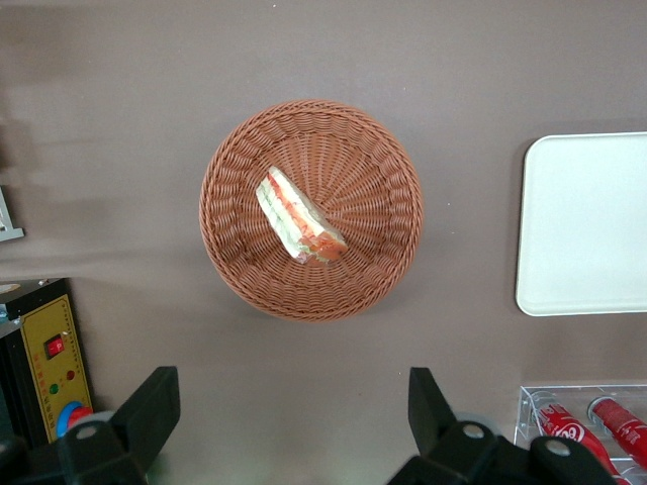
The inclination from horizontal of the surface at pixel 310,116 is 61 deg.
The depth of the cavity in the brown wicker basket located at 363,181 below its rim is 4.7cm.
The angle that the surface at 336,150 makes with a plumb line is 88 deg.
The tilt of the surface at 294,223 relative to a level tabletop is 51 deg.
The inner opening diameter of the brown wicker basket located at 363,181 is 27.2cm.
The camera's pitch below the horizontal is 79 deg.
